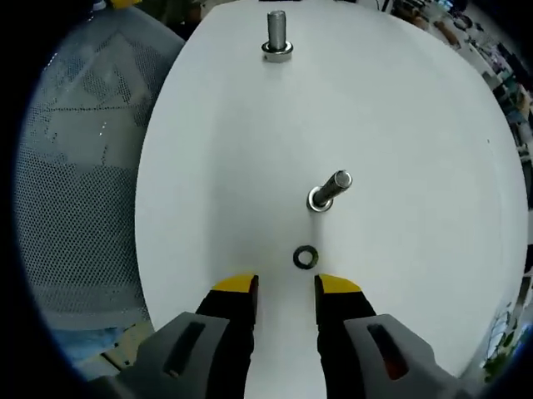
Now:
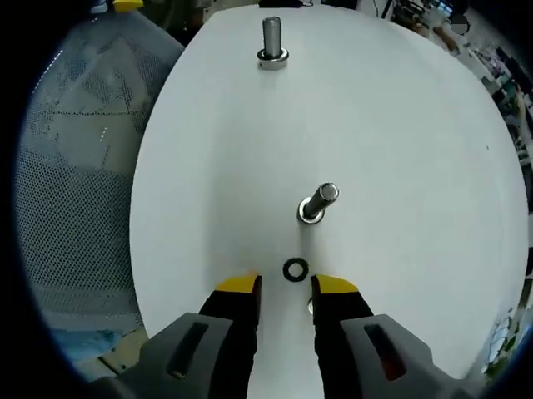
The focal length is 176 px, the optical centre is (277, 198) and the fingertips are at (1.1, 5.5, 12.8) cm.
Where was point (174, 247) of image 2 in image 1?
[177, 241]
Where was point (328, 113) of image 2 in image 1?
[333, 105]
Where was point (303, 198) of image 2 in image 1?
[312, 187]
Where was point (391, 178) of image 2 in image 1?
[394, 170]
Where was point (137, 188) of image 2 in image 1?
[142, 182]
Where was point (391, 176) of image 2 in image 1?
[394, 168]
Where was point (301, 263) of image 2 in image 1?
[311, 251]
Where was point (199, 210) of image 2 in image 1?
[203, 203]
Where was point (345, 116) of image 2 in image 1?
[349, 109]
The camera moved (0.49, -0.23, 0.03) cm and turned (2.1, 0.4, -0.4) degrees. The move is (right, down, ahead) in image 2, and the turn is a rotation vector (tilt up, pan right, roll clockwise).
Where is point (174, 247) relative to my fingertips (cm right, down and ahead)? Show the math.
Same point in image 1: (177, 241)
Lens distortion: too large to triangulate
Depth: about 13.3 cm
Right of the camera: about -9.2 cm
Down from the camera: about 4.4 cm
From the fingertips = (right, down, depth) - fingertips = (-9.2, 4.4, 13.3) - (1.1, 5.5, 12.8) = (-10.3, -1.1, 0.5) cm
Between the fingers? no
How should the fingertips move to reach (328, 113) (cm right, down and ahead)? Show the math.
Same point in image 1: (333, 105)
Lens distortion: too large to triangulate
Depth: about 16.2 cm
Right of the camera: about 5.2 cm
Down from the camera: about -8.8 cm
From the fingertips = (right, down, depth) - fingertips = (5.2, -8.8, 16.2) - (1.1, 5.5, 12.8) = (4.1, -14.3, 3.4) cm
Between the fingers? no
